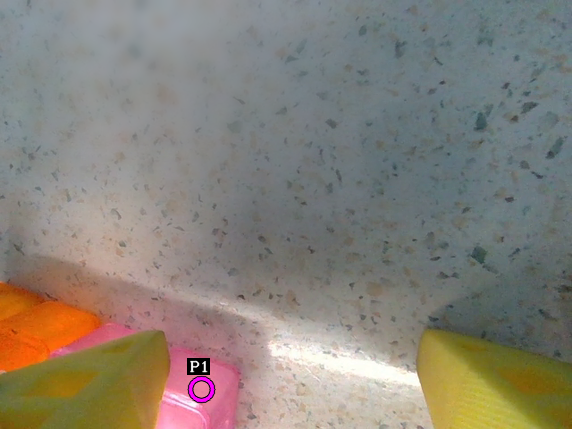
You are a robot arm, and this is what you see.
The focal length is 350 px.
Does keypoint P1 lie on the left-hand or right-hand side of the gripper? left
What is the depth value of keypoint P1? 101 millimetres
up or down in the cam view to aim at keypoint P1 down
